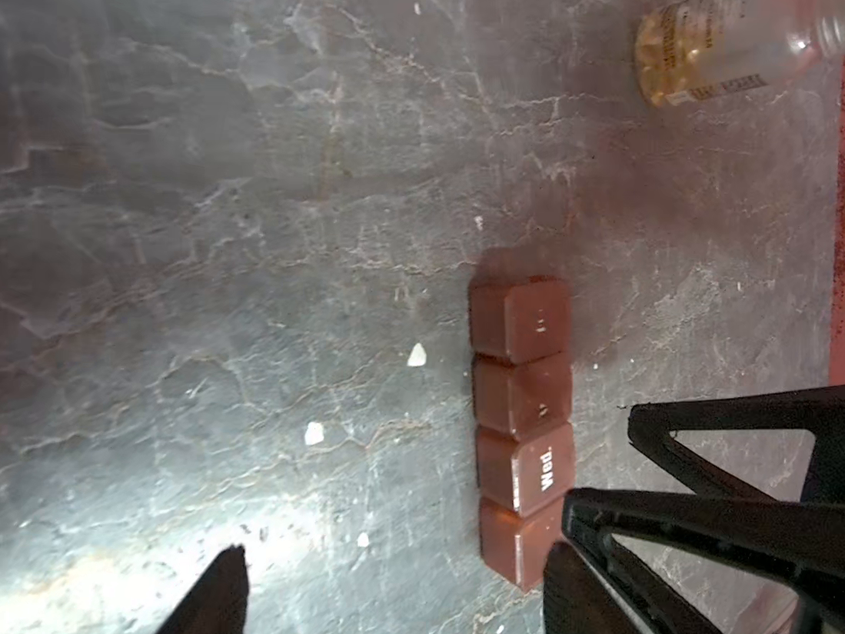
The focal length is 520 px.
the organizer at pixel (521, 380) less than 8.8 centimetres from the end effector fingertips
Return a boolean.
false
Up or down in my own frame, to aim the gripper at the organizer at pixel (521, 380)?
down
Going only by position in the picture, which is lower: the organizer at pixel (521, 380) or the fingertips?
the fingertips
